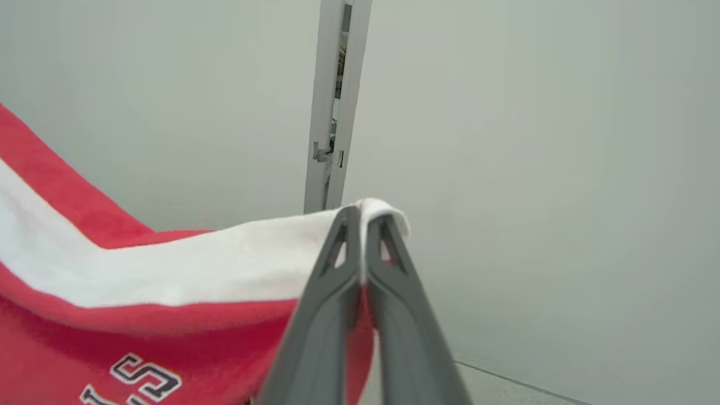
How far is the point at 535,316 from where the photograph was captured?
77.8 centimetres

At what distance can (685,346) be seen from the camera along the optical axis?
2.409 feet

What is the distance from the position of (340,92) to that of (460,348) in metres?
0.602

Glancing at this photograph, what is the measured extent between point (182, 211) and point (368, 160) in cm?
47.7

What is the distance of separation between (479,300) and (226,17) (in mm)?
722

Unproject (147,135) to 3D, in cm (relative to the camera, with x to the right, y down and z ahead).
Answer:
(-46.6, -14.8, 82.3)

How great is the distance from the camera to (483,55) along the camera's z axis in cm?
59.3

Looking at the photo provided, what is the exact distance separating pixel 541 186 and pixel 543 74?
0.186 meters

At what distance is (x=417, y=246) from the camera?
0.769 meters

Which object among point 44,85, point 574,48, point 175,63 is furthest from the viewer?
point 44,85

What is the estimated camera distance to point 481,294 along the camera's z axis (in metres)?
0.785

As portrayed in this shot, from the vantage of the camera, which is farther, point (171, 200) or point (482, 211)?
point (171, 200)

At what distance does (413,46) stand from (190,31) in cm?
41.5

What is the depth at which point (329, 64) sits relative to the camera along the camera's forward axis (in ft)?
2.164

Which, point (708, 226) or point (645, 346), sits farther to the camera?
point (645, 346)

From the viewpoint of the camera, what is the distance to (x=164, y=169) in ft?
2.795

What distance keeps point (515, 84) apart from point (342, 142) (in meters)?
0.307

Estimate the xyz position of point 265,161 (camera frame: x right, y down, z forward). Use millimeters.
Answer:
(-193, -83, 777)

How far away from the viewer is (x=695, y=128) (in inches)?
22.48

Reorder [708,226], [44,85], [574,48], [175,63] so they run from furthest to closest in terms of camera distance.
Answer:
1. [44,85]
2. [175,63]
3. [708,226]
4. [574,48]

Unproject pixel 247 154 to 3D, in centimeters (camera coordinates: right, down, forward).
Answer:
(-22.9, -9.8, 78.1)

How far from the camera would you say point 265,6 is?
0.640 metres

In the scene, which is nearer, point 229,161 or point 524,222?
point 524,222
